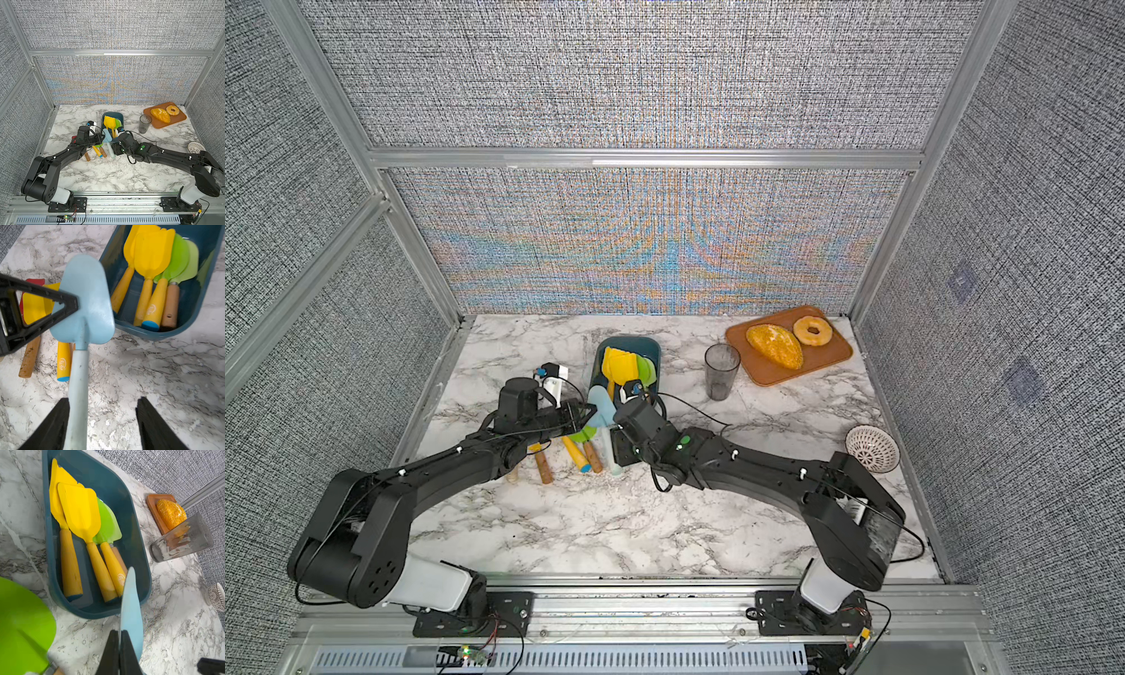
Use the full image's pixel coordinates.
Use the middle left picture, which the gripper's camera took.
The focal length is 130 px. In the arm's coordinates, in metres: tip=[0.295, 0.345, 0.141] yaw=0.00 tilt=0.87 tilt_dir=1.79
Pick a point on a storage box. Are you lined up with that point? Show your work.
Storage box: pixel (180, 330)
Spot straight below the gripper: (122, 396)
Gap right in the picture ≈ 0.083 m
Gap up in the picture ≈ 0.073 m
Picture right, in the arm's axes = (cos(yaw), sin(yaw)) = (cos(0.00), sin(0.00)) = (1.000, 0.000)
Picture up, in the arm's axes = (-sin(yaw), cos(yaw)) = (0.000, 1.000)
Move = gap right × picture right + gap up × picture up = 0.083 × (1.000, 0.000) + 0.073 × (0.000, 1.000) = (0.083, 0.073) m
Target = tip + move = (0.295, 0.345) + (0.083, 0.073) = (0.378, 0.418) m
Length of the move = √(0.083² + 0.073²) = 0.111 m
Lined up (within 0.02 m)? 0.111 ≥ 0.02, so no
